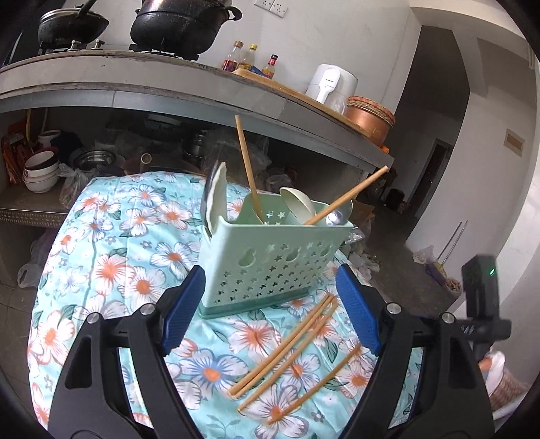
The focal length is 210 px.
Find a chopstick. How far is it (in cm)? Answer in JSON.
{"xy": [257, 206], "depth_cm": 23.9}
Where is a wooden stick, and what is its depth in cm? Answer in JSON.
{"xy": [312, 336], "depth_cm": 24.7}
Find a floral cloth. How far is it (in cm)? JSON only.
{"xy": [128, 241], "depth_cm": 24.7}
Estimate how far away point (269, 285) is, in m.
0.248
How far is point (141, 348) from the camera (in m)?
0.049
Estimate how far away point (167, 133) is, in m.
0.696
